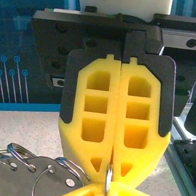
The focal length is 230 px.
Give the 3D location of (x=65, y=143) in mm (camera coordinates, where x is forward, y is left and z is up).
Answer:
(103, 14, -20)

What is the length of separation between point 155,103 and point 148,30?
0.041 metres

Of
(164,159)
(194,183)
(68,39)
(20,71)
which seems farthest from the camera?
(20,71)

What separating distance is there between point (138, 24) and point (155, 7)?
17 mm

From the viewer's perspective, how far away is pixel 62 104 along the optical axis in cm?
10.5

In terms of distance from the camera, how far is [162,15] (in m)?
0.132

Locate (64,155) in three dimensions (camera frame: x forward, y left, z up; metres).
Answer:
(0.113, 0.016, -0.028)

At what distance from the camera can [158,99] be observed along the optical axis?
0.105 metres

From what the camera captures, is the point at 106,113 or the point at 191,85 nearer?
the point at 106,113

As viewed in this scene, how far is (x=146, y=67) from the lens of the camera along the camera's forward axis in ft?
0.364

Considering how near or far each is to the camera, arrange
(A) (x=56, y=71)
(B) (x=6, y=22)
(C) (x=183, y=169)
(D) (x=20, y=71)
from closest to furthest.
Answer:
(A) (x=56, y=71) < (C) (x=183, y=169) < (B) (x=6, y=22) < (D) (x=20, y=71)

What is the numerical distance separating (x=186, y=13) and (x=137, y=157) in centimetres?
61.6

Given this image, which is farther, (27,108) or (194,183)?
(27,108)

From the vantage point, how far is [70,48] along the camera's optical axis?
134 millimetres

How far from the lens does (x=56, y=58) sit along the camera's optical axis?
14.2 centimetres

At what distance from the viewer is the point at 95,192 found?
3.13 inches

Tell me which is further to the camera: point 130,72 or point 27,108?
point 27,108

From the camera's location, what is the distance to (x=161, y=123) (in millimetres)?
101

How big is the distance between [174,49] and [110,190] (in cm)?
9.5

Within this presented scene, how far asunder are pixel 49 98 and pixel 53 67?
1.863ft

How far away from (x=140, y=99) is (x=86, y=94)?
0.025 m

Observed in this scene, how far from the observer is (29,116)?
0.618 m

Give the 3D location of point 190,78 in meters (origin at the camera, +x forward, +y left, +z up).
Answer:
(0.146, -0.058, 0.012)
